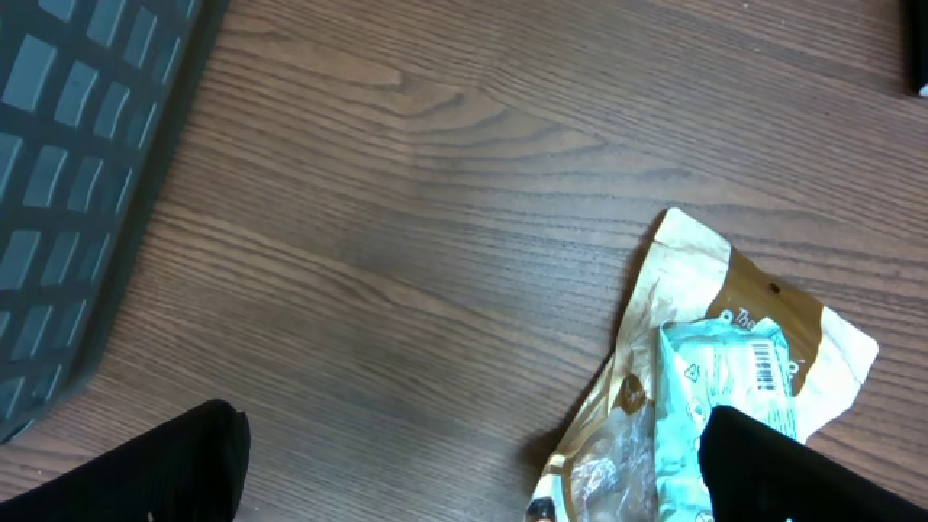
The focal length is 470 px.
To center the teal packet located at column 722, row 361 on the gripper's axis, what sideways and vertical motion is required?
Right by 13.1 cm, down by 7.8 cm.

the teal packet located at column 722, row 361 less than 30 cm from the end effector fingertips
Yes.

